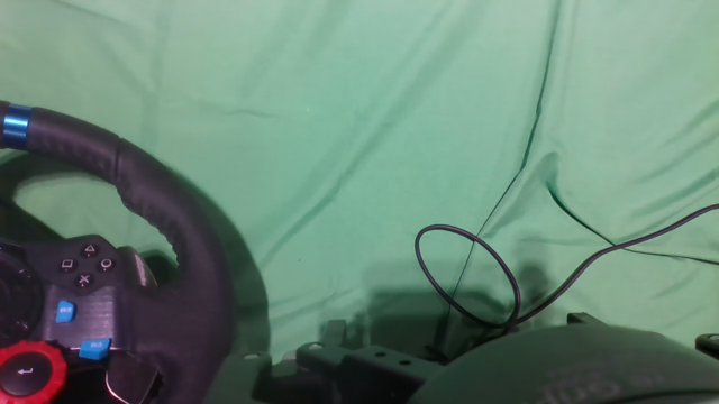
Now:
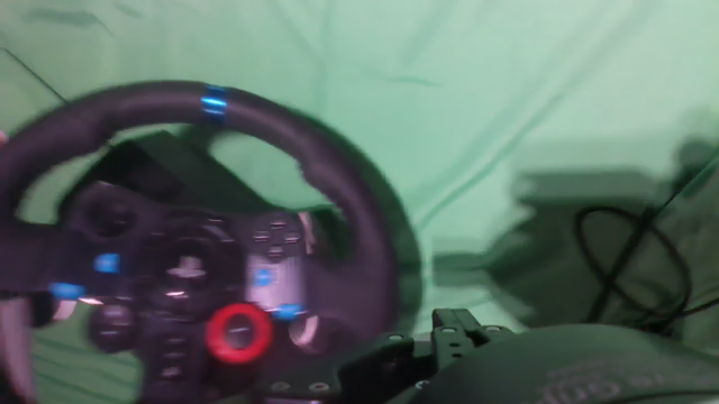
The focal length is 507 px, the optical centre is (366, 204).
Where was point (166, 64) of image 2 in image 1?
out of view
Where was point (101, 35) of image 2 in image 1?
out of view
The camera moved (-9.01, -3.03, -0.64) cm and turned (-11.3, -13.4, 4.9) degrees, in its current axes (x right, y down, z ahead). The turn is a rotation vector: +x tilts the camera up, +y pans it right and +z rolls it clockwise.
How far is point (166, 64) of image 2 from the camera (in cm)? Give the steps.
Match in image 1: out of view, so can't triangulate
Depth: about 48.3 cm
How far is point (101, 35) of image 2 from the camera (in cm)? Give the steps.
Match in image 1: out of view, so can't triangulate
Depth: about 49.0 cm
